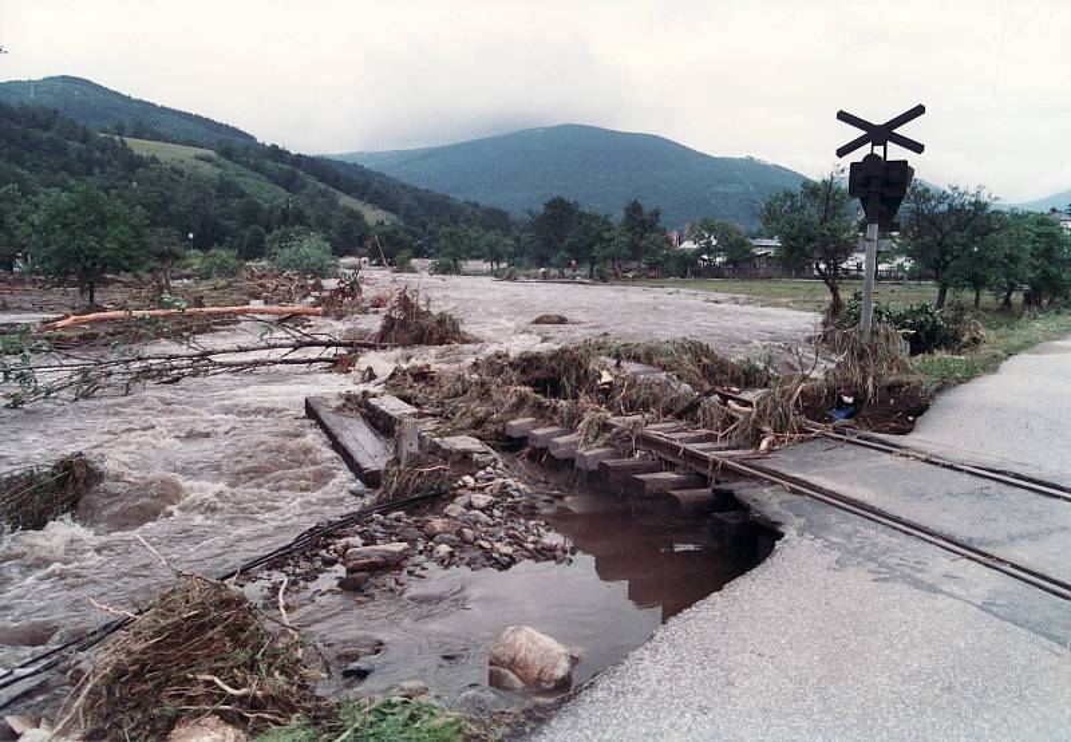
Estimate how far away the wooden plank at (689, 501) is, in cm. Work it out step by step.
Endpoints: (668, 501), (717, 497)
Real size ≈ 37.0 cm
Size in the image = √((717 − 668)² + (501 − 497)²) = 49 px
Focal length ≈ 780 px
Distance from the camera = focal length × real size ÷ size in the image = 780 × 37.0 ÷ 49 = 589.0 cm
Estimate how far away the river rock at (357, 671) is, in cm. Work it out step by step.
Endpoints: (343, 669), (372, 672)
Real size ≈ 15.4 cm
Size in the image = √((372 − 343)² + (672 − 669)²) = 29 px
Distance from the camera = focal length × real size ÷ size in the image = 780 × 15.4 ÷ 29 = 414.2 cm
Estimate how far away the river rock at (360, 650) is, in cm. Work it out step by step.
Endpoints: (336, 654), (384, 641)
Real size ≈ 27.1 cm
Size in the image = √((384 − 336)² + (654 − 641)²) = 50 px
Distance from the camera = focal length × real size ÷ size in the image = 780 × 27.1 ÷ 50 = 422.8 cm
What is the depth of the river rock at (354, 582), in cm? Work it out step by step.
Endpoints: (338, 584), (370, 578)
Real size ≈ 21.3 cm
Size in the image = √((370 − 338)² + (584 − 578)²) = 33 px
Distance from the camera = focal length × real size ÷ size in the image = 780 × 21.3 ÷ 33 = 503.5 cm
